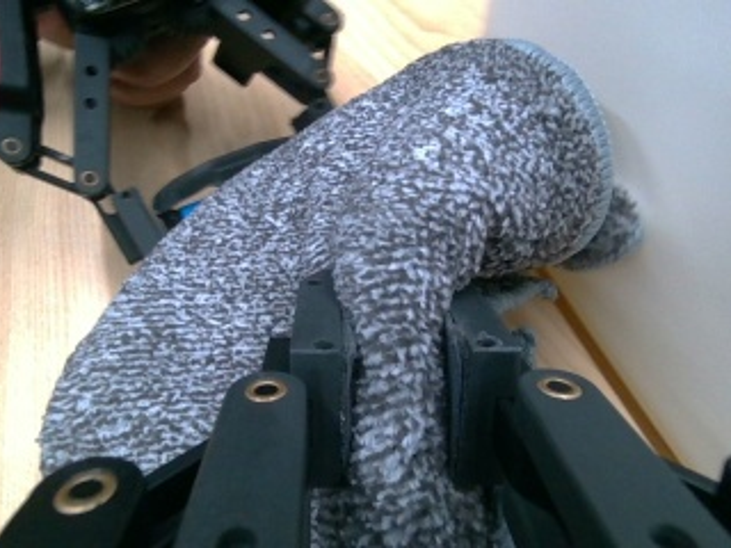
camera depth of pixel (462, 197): 9.7 centimetres.
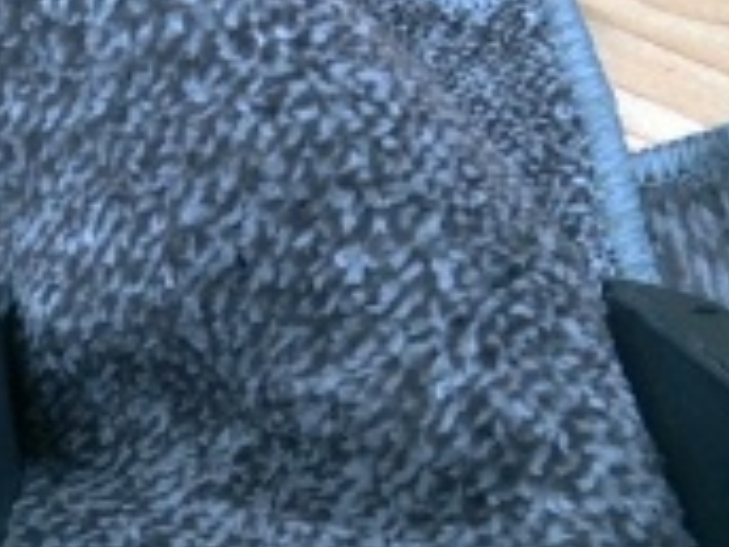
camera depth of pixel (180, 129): 7.9 centimetres.
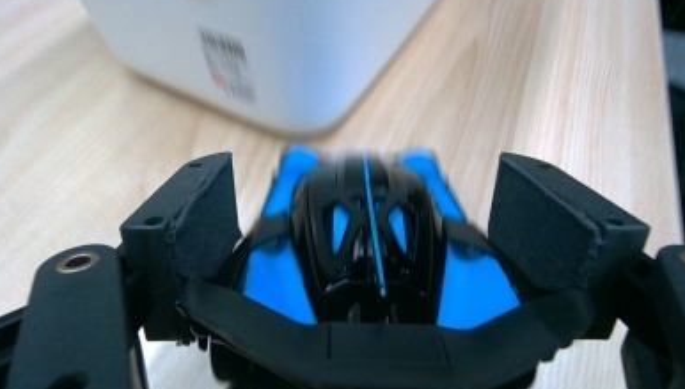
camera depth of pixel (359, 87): 22.2 centimetres.
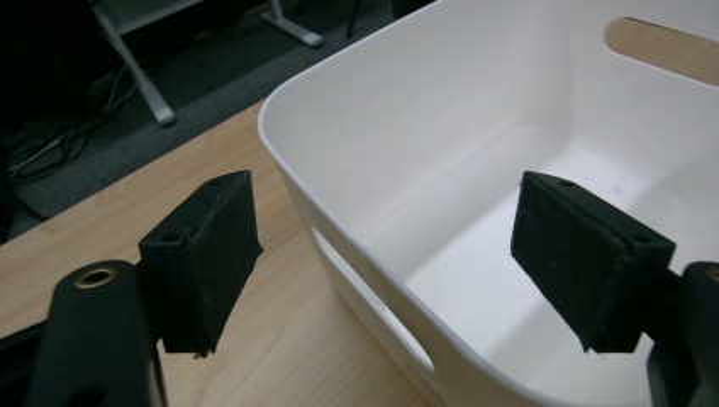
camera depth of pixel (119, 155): 148.3 centimetres.
